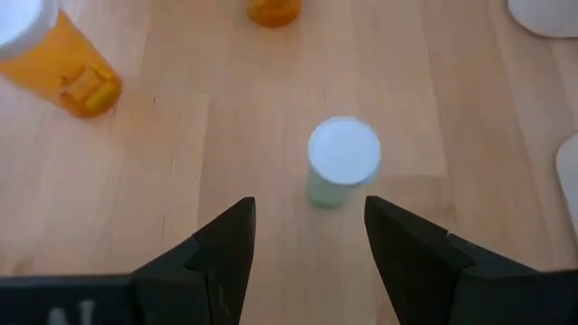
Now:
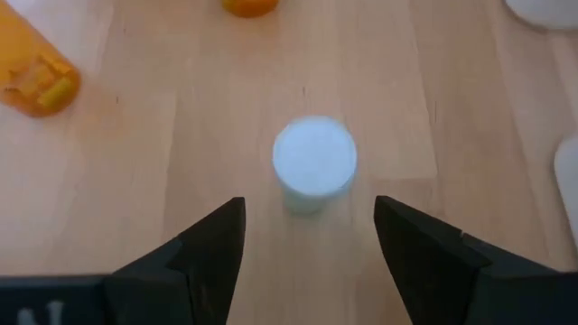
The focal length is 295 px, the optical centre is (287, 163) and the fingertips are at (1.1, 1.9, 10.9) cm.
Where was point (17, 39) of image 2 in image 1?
[70, 48]
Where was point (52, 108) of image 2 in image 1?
[98, 111]
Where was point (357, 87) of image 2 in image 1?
[373, 90]
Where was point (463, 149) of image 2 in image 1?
[470, 148]
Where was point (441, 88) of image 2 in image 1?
[449, 90]
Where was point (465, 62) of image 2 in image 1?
[472, 66]
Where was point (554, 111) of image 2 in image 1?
[554, 112]
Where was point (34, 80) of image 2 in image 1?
[84, 85]
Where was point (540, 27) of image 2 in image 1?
[541, 35]
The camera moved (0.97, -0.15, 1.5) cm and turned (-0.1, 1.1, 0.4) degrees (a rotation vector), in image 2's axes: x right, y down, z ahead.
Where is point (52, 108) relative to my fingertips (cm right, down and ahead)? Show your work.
In image 1: (98, 111)
Lens distortion: small
Without the rotation = (98, 111) rotated by (0.1, -1.1, -0.4) degrees = (89, 111)
Shift in x = 89 - 52 = 37 px
Pixels from centre = 89 - 287 = -198 px
Depth = (focal length * move right - pixels from centre * move ahead) / shift = (295 * 0.97 - (-198) * 1.5) / 37 = (286.15 - (-297)) / 37 = 583.15 / 37 = 15.8 cm
Right of the camera: about -12.8 cm
Down from the camera: about -3.0 cm
From the fingertips = (right, down, depth) - fingertips = (-12.8, -3.0, 15.8) - (1.1, 1.9, 10.9) = (-13.9, -4.9, 4.9) cm
Is that point where the fingertips would close? no
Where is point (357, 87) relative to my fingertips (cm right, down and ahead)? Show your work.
In image 1: (373, 90)
Lens distortion: small
Without the rotation = (373, 90) rotated by (0.1, -1.1, -0.4) degrees = (366, 89)
Shift in x = 366 - 357 = 9 px, too small to triangulate
Depth by eye: about 16.5 cm
Right of the camera = (x - centre x) * depth / focal length = (357 - 287) * 16.5 / 295 = 3.9 cm
Down from the camera = (y - centre y) * depth / focal length = (87 - 163) * 16.5 / 295 = -4.3 cm
From the fingertips = (right, down, depth) - fingertips = (3.9, -4.3, 16.5) - (1.1, 1.9, 10.9) = (2.8, -6.2, 5.6) cm
Is that point where the fingertips would close? no
